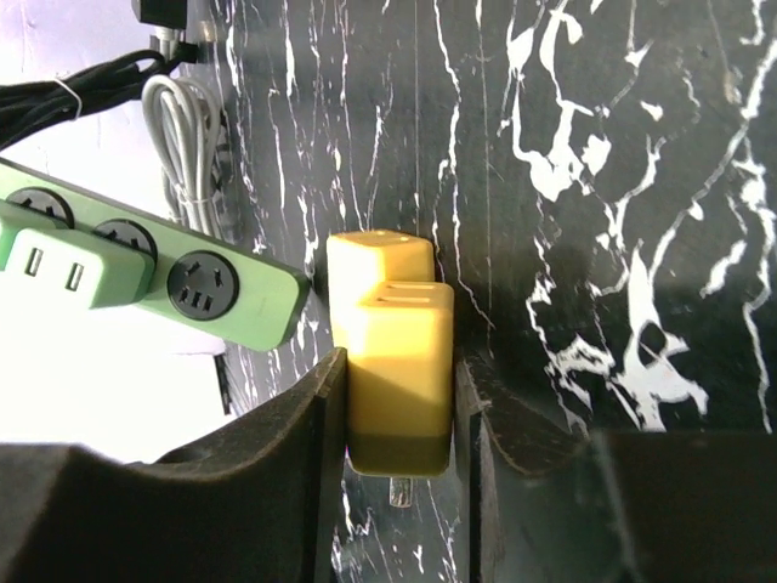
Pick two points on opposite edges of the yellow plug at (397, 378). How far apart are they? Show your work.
Actual size ≈ 2.6 cm
Endpoints: (348, 378), (450, 379)
Apparent size = sqrt((450 - 348)^2 + (379 - 378)^2) = 102 px
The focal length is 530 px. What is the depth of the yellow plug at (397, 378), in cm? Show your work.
Distance = focal length * actual size / apparent size = 530 * 2.6 / 102 = 13.5 cm
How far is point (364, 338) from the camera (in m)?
0.130
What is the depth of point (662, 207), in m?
0.100
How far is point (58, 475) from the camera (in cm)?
3.7
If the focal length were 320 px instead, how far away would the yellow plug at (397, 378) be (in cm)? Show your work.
Distance = focal length * actual size / apparent size = 320 * 2.6 / 102 = 8.2 cm
